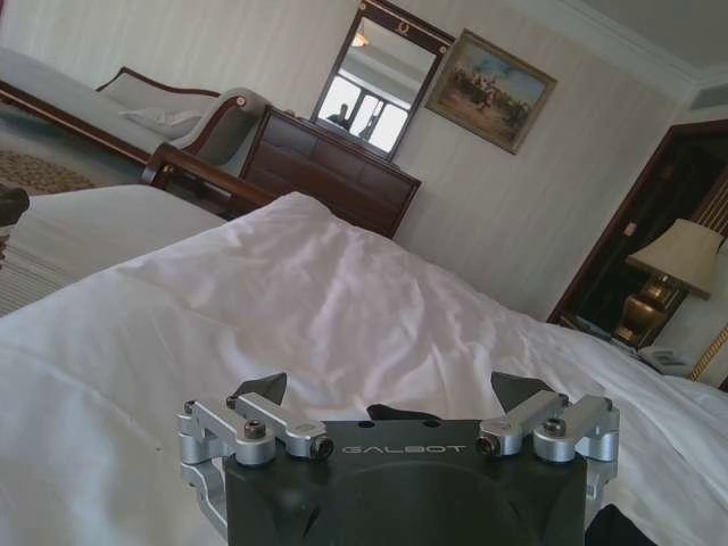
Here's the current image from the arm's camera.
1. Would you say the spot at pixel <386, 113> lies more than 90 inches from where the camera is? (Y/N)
Y
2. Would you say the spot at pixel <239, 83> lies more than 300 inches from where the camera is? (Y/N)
N
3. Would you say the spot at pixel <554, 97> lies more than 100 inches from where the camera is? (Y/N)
Y
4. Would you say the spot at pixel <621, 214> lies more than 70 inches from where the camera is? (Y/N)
Y
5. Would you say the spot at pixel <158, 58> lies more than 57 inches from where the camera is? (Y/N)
Y
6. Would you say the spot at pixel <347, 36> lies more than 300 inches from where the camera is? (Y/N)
N
